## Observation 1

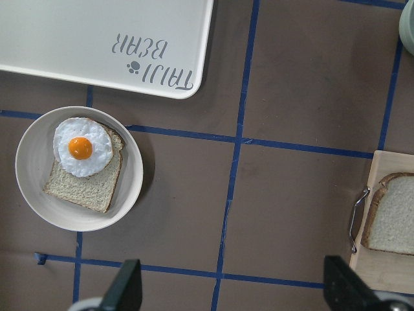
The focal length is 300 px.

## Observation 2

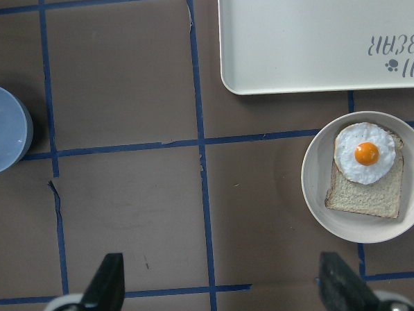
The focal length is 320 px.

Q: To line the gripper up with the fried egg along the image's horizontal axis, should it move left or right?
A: right
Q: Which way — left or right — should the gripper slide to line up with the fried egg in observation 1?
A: left
